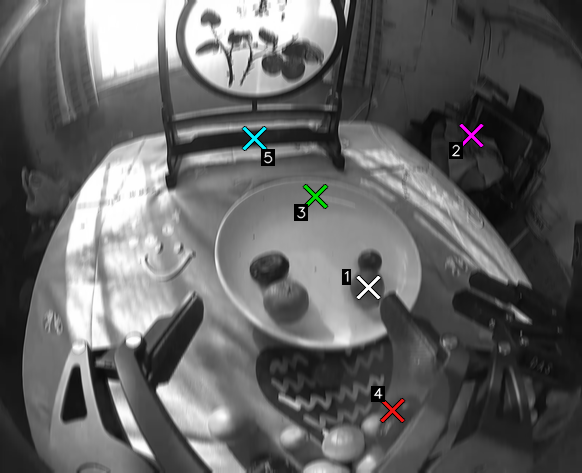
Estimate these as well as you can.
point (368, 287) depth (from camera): 22.0cm.
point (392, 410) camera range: 15.9cm.
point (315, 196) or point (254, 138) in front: Point (315, 196).
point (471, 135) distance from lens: 101.3cm.
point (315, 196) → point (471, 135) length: 145.4cm.
